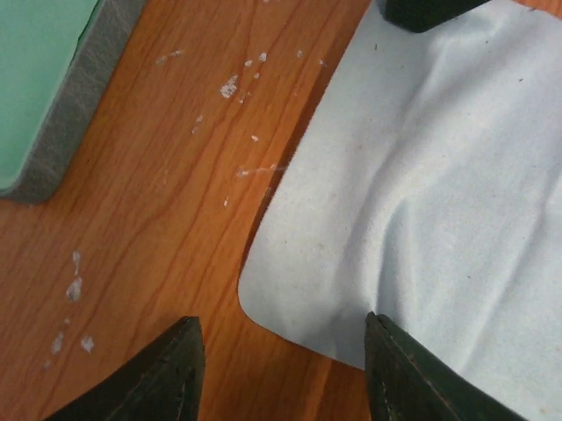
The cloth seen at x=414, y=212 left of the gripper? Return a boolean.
False
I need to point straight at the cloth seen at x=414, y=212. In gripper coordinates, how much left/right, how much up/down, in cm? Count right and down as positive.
4.1, -2.6
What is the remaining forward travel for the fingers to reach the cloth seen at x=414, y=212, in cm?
2.5
